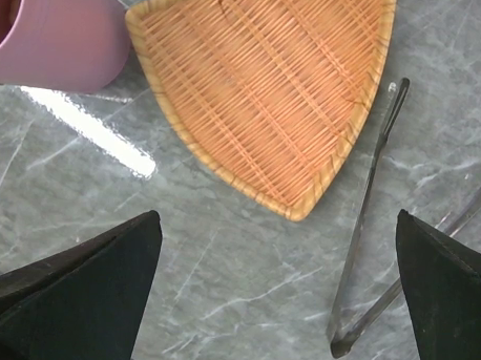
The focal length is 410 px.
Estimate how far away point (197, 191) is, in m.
0.402
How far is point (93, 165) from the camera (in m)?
0.399
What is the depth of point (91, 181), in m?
0.400
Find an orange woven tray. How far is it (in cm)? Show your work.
Position in the image: (272, 67)
Edges: (172, 124), (386, 56)
Apparent span = √((386 − 172)² + (124 − 56)²) = 225 px
Physical span ≈ 19.5 cm
Depth = focal length × physical span / apparent span = 410 × 19.5 / 225 = 35.5 cm
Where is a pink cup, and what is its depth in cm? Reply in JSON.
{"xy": [20, 16], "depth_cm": 23.5}
